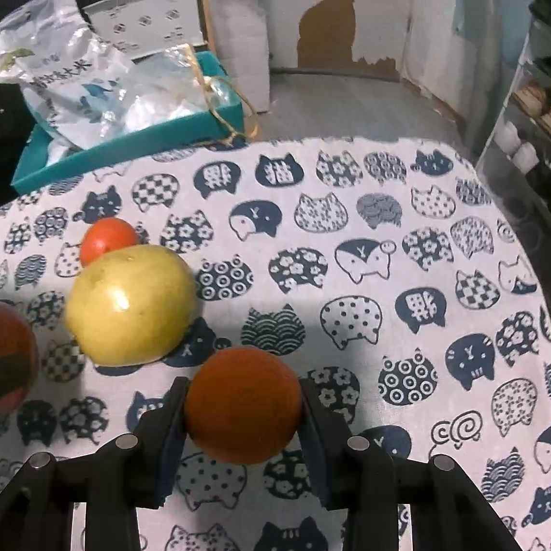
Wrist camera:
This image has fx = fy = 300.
between the orange at (x=242, y=401) and the cloth at (x=371, y=264) which is further from camera Answer: cloth
In the real world, how wide is the orange at (x=242, y=401)? In mm, please. Digits only. Answer: 39
How far back from the lens is the green-yellow fruit? In mm, please. Digits only. Answer: 141
